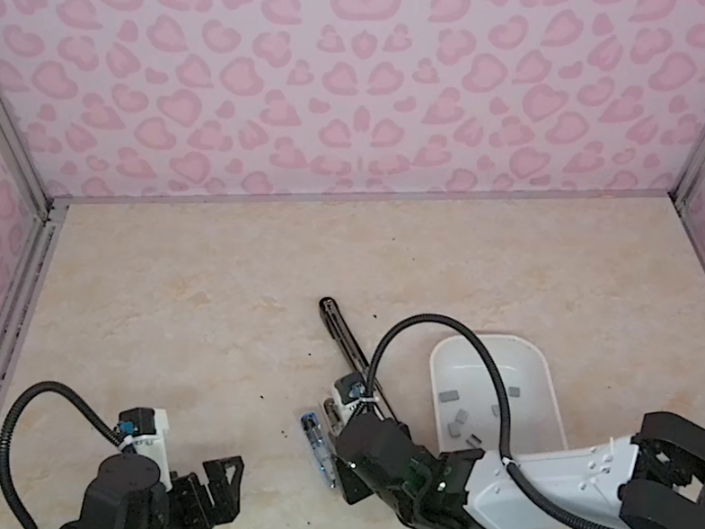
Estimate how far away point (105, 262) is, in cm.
115.5
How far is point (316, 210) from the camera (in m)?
1.219
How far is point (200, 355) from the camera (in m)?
1.033
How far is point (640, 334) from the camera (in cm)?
105.1
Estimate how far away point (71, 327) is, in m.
1.064
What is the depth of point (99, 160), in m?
1.207
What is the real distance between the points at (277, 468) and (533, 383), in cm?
38.5
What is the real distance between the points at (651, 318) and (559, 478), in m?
0.614
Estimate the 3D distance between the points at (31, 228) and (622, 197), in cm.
109.9
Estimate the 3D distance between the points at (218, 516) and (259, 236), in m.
0.555
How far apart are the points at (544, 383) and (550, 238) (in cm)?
34.3
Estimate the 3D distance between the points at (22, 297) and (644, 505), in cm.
99.2
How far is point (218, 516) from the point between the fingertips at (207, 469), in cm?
9.7
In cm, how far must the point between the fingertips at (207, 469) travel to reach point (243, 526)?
10.7
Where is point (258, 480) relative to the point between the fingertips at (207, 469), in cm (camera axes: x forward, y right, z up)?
8.9, 5.2, -4.3
